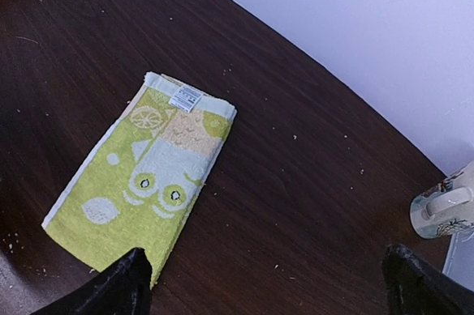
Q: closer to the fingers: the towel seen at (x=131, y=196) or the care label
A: the towel
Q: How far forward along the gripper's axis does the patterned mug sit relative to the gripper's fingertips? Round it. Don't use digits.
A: thirteen centimetres
